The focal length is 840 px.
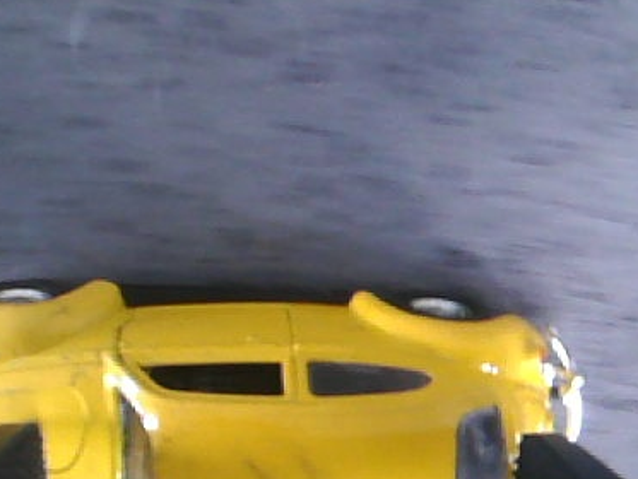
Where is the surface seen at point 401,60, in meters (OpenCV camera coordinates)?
(0.013, -0.029, 0.140)

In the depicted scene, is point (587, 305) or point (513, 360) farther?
point (587, 305)

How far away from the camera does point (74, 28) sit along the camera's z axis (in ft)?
0.434

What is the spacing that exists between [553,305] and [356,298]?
0.131ft

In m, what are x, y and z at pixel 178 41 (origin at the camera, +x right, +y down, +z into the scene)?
(-0.022, -0.031, 0.135)

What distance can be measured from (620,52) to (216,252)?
0.075 m

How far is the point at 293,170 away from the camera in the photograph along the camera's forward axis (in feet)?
0.463

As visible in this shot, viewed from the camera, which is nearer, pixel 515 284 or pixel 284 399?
pixel 284 399

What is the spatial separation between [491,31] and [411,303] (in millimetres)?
47

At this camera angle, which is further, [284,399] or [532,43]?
[532,43]

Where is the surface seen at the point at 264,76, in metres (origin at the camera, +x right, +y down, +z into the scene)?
(-0.009, -0.026, 0.137)

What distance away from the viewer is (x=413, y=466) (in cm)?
11.5

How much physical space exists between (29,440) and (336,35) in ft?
0.254

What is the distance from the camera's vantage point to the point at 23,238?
0.453 ft

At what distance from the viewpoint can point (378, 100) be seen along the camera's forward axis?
0.461ft

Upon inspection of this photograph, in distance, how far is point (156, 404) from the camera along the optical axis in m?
0.114

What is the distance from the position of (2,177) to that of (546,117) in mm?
90

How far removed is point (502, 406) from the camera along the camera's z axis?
0.406 ft

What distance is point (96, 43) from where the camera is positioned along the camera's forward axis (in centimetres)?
13.3

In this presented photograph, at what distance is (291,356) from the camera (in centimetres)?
12.1
